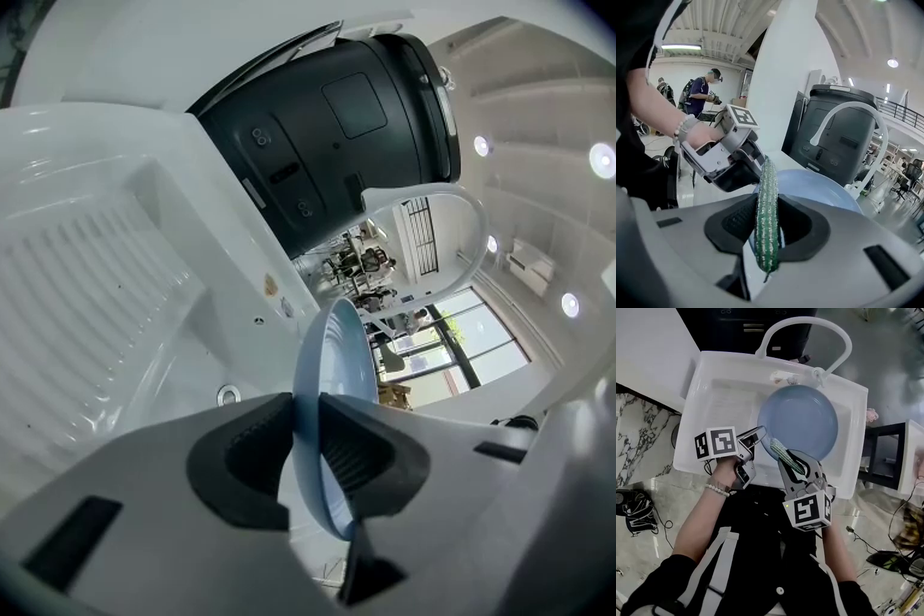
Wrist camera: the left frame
<question>Judging by depth only, is the spot at (x=407, y=284) nearer to the viewer than the spot at (x=315, y=333)? Return a boolean.</question>
<answer>false</answer>
<question>Find the distance between the spot at (x=418, y=253) and the camera. Report lengths in millimeters. No need to be exact.</question>
<answer>5862</answer>
<question>Tell me the distance from the viewpoint to the spot at (x=348, y=213). Report lengths in millimeters. No need to be exact.</question>
<answer>525</answer>
<question>the camera and the spot at (x=157, y=266) less than 420 millimeters apart? Return a boolean.</question>
<answer>true</answer>
<question>Tell me by how much the spot at (x=299, y=262) is farther from the camera than the spot at (x=190, y=290). Report lengths in millimeters. No need to be exact.</question>
<answer>2051</answer>
<question>How far from the spot at (x=299, y=262) is the spot at (x=348, y=213) in millimeters? No need to be exact.</question>
<answer>1793</answer>
